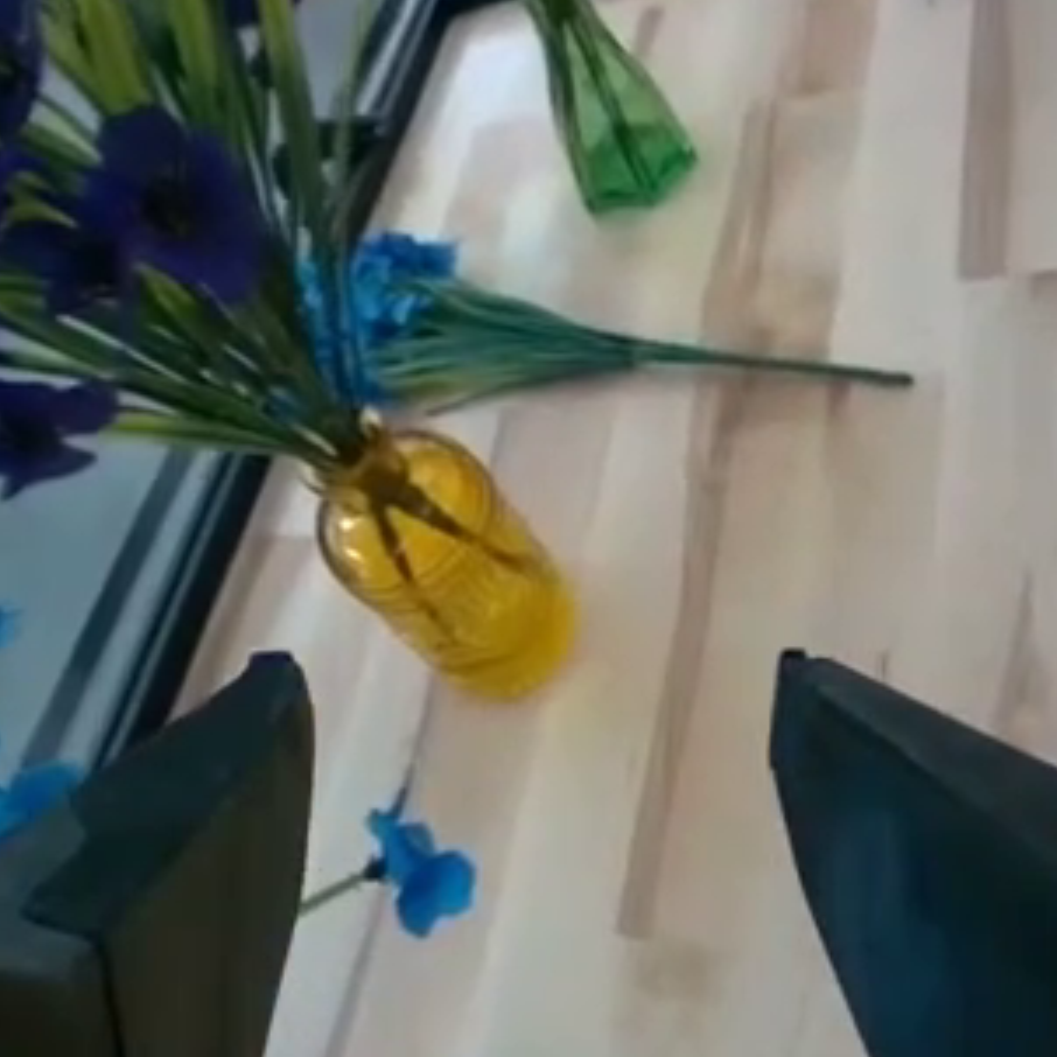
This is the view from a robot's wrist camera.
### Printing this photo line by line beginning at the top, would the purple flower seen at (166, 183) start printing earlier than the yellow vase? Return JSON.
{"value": "yes"}

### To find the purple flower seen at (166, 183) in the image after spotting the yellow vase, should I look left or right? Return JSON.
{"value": "left"}

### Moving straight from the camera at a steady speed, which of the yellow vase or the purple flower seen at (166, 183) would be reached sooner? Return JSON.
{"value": "the purple flower"}

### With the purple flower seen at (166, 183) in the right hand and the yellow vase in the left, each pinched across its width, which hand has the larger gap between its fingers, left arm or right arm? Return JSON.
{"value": "left arm"}

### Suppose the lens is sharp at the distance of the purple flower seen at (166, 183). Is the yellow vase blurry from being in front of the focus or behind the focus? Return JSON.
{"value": "behind the focus"}

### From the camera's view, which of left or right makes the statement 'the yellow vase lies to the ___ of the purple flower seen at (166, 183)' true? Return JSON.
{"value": "right"}

